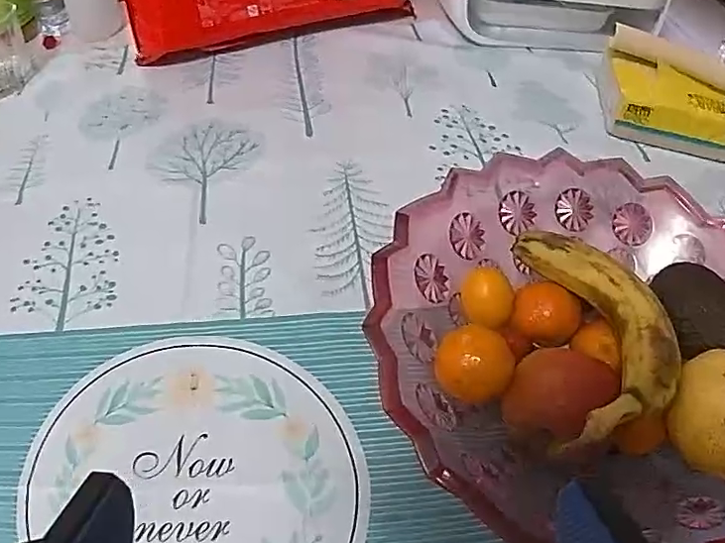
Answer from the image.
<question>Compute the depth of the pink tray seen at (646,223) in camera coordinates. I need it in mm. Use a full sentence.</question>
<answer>The distance from the camera to the pink tray seen at (646,223) is 377 millimetres.</answer>
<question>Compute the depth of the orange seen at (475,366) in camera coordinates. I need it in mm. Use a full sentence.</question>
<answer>The distance from the camera to the orange seen at (475,366) is 306 millimetres.</answer>
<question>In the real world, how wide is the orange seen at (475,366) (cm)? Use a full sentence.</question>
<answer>The real-world width of the orange seen at (475,366) is close to 4.1 centimetres.</answer>
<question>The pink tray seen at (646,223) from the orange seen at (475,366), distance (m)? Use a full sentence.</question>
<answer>Taking depth into account, the pink tray seen at (646,223) and the orange seen at (475,366) are 0.182 metres apart.</answer>
